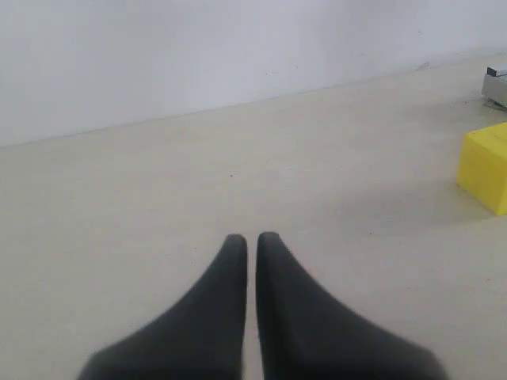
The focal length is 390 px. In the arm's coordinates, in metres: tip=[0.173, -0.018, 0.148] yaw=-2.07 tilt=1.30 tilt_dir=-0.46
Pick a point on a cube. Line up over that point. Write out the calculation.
Cube: pixel (483, 161)
Where the gripper would land: below the image
Offset right in the image ~ 0.196 m
Offset up in the image ~ 0.224 m
Image right, in the arm's axes = (cos(yaw), sin(yaw)) = (cos(-2.07), sin(-2.07)) = (-0.479, -0.878)
Image up, in the arm's axes = (-sin(yaw), cos(yaw)) = (0.878, -0.479)
Move = offset right * image right + offset up * image up = 0.196 * (-0.479, -0.878) + 0.224 * (0.878, -0.479) = (0.103, -0.279) m
Target = tip + move = (0.173, -0.018) + (0.103, -0.279) = (0.276, -0.297) m
Length of the move = sqrt(0.103**2 + (-0.279)**2) = 0.297 m
Lined up to begin with (within 0.02 m)? 0.297 >= 0.02, so no
